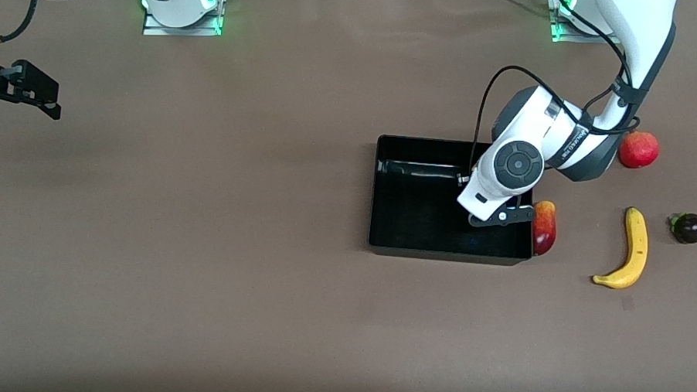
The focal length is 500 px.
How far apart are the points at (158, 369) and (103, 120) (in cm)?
59.3
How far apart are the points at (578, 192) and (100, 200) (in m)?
1.061
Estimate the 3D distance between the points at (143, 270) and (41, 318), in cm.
21.7
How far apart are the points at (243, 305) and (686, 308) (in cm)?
91.8
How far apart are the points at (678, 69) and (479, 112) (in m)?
0.503
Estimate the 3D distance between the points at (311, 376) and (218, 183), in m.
0.469
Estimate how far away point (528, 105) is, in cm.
75.0
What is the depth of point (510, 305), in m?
1.045
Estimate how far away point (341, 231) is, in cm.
109.5
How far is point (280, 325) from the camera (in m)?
1.030
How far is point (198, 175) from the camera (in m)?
1.138
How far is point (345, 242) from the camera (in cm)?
108.7
